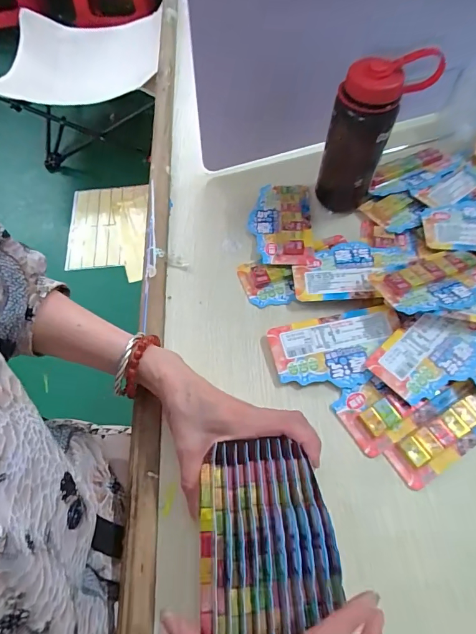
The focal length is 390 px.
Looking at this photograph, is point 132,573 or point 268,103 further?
point 268,103

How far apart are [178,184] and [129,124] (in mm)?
901

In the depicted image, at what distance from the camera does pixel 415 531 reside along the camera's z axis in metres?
0.350

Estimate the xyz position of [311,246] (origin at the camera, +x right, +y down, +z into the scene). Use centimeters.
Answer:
(8.9, -8.5, 47.2)

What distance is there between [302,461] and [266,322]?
17.0cm

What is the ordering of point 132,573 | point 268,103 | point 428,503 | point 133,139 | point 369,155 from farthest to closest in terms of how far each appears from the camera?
point 133,139
point 268,103
point 369,155
point 428,503
point 132,573

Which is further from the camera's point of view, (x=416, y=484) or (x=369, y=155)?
(x=369, y=155)

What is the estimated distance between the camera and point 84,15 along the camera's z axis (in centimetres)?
213.0

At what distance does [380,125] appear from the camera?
0.397 m

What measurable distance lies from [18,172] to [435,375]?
1615 mm

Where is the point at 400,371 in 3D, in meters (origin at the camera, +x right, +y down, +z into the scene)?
(0.164, 0.055, 0.393)

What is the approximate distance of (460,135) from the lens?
54.7 centimetres

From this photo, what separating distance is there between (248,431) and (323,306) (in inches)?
6.99

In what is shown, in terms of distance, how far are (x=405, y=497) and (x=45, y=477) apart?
30.4cm

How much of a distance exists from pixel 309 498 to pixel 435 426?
0.528 ft

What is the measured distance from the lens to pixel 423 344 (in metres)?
0.404

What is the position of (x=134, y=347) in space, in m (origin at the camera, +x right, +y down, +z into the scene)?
(-0.092, 0.027, 0.345)

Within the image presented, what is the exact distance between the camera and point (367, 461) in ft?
1.220

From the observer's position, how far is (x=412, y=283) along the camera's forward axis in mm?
415

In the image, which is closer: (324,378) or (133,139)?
(324,378)

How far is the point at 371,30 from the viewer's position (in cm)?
40.5

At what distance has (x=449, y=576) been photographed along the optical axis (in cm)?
33.5

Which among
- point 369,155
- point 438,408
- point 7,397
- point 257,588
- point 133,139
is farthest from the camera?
point 133,139
